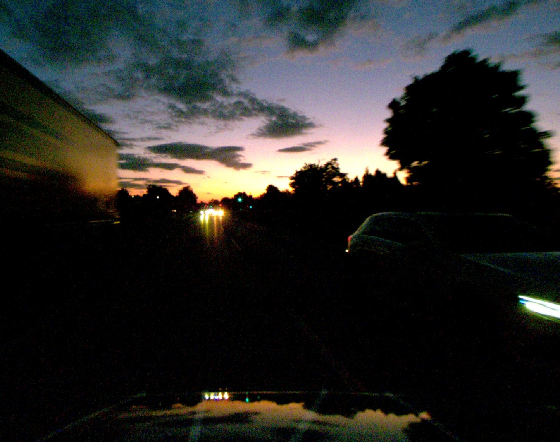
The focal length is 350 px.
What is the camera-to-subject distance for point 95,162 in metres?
9.01

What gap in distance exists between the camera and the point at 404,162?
34172 millimetres

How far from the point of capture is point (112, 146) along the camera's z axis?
34.9ft

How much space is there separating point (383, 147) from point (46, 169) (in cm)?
3204

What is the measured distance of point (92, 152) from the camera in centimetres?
878

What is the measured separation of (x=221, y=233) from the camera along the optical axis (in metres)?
21.9

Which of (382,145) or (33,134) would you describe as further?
(382,145)

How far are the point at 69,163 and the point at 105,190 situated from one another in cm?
299

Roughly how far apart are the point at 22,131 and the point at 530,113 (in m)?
32.6

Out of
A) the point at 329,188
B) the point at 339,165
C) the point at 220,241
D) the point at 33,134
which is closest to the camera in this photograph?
the point at 33,134

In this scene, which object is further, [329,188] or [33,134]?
[329,188]

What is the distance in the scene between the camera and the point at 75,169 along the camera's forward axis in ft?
24.6

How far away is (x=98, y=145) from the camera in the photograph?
9.28 m

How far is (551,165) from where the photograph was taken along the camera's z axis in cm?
2776

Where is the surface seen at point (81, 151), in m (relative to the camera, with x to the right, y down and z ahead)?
(-4.86, -1.71, 7.92)

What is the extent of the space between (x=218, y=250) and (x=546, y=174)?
83.8ft

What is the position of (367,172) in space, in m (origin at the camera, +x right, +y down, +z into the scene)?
(15.07, -8.77, 67.39)

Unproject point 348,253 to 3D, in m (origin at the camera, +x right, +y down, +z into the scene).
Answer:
(1.14, 0.56, 6.55)

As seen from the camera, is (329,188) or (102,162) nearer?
(102,162)

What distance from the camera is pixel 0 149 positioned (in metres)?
4.53

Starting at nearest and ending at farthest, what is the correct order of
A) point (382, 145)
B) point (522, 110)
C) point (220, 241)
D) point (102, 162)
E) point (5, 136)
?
point (5, 136)
point (102, 162)
point (220, 241)
point (522, 110)
point (382, 145)

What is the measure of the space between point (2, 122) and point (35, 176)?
48.9 inches

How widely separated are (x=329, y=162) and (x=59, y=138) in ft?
206
